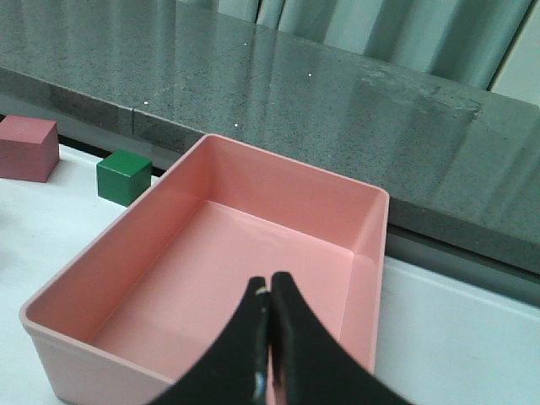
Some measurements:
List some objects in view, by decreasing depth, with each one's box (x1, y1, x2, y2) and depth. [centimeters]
1. dark red block: [0, 115, 59, 182]; 51.3 cm
2. green block: [96, 149, 152, 207]; 51.3 cm
3. pink plastic bin: [20, 135, 389, 405]; 41.2 cm

